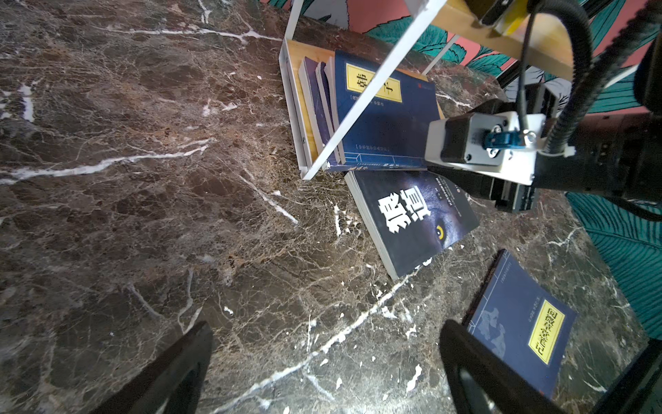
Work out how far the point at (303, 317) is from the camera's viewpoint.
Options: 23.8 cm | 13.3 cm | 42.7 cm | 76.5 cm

23.8 cm

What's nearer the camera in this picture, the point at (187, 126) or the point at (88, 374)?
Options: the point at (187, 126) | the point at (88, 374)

the point at (88, 374)

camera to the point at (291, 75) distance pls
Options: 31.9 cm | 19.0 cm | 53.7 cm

31.9 cm

